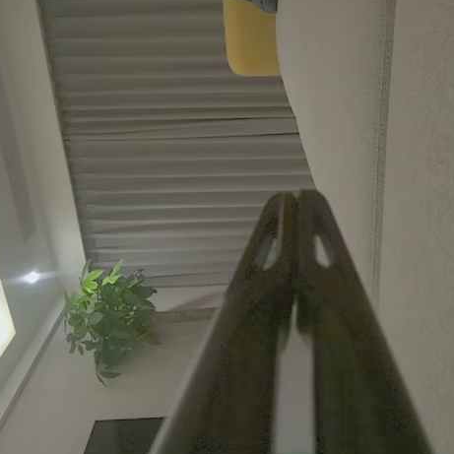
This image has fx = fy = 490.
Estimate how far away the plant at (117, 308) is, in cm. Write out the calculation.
Physical size ≈ 70.4 cm
Edges: (70, 346), (146, 286)
Size in pixels = sqrt((146 - 70)^2 + (346 - 286)^2) = 97 px
Distance = focal length * physical size / size in pixels = 490 * 70.4 / 97 = 355.6 cm
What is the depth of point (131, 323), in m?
3.595
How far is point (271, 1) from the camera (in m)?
2.407
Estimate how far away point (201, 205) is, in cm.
427.6
